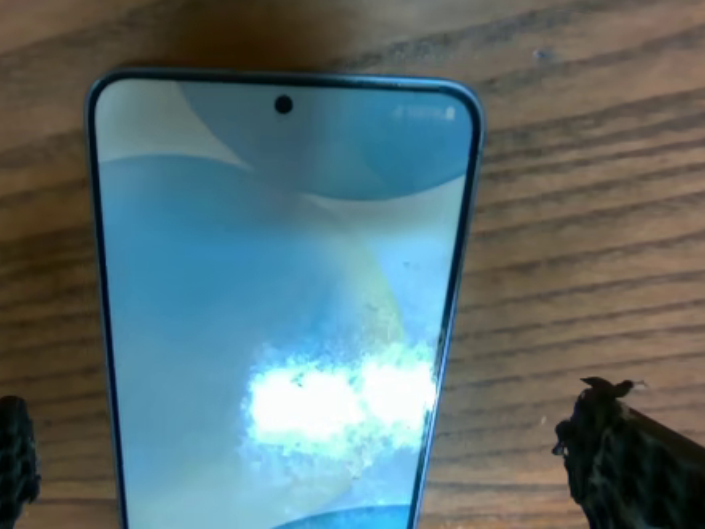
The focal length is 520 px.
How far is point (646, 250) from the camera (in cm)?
11.5
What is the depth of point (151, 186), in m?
0.10
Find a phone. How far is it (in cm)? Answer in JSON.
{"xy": [282, 183], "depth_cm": 10.2}
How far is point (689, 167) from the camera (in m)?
0.11
